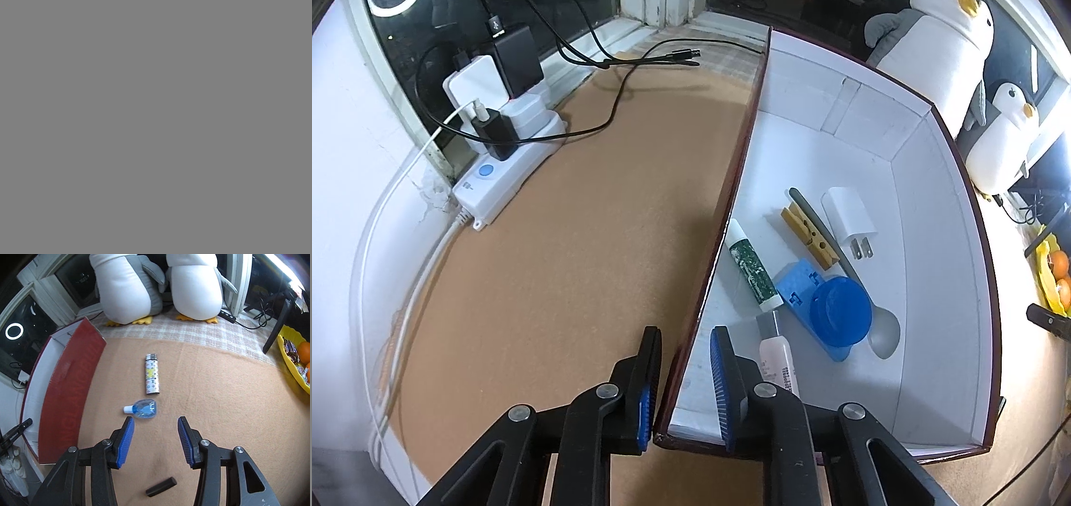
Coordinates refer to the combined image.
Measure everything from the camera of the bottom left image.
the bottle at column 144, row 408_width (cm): 3
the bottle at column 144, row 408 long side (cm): 6
